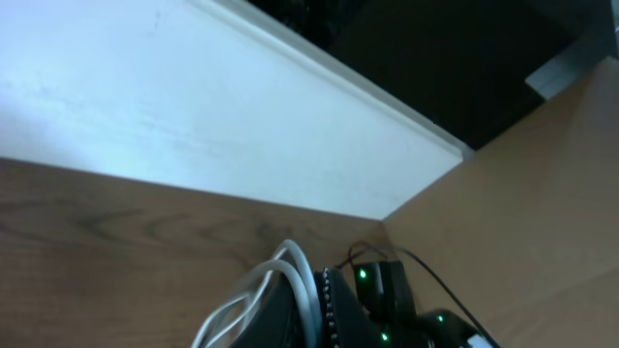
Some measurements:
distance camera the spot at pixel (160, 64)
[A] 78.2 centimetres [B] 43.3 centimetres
B
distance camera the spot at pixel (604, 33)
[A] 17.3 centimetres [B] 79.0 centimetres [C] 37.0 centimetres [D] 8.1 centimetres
B
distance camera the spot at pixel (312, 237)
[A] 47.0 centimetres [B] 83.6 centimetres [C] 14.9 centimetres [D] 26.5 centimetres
B
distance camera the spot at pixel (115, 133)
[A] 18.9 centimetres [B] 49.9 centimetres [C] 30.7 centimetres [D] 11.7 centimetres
B
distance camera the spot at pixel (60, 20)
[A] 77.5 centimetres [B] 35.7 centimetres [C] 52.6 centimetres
B
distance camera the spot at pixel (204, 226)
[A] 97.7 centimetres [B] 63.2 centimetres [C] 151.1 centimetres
B
